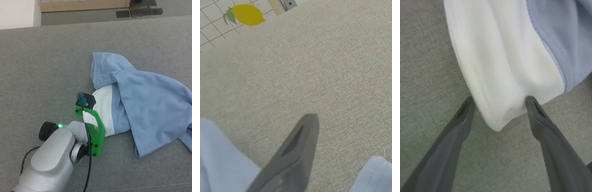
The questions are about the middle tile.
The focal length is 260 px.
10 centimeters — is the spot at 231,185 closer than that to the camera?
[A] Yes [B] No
B
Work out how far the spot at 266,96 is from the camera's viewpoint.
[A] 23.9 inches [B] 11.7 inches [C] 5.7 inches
B
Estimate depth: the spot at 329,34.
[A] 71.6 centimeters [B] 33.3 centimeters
B
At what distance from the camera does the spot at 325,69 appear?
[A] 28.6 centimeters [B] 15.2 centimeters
A
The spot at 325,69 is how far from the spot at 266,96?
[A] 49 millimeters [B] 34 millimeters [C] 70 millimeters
C
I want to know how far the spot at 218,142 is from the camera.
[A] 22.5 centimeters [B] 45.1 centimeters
A
